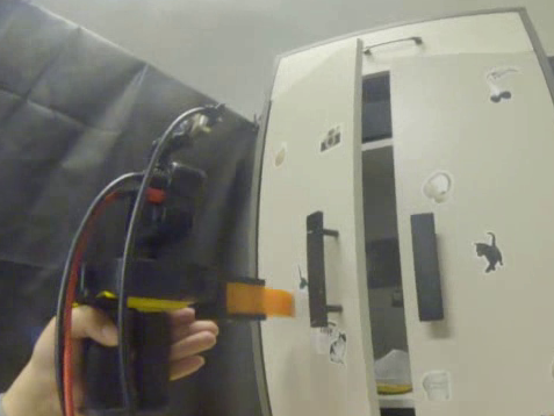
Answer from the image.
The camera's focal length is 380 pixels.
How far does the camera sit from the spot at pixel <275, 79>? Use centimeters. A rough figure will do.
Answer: 76cm
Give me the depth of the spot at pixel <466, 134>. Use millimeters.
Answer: 479mm
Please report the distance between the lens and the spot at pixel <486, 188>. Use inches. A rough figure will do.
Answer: 17in
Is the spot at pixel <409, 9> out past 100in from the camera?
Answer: nope
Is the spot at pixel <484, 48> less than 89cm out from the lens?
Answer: yep
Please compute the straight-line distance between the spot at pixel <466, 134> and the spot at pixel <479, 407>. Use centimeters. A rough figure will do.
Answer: 43cm
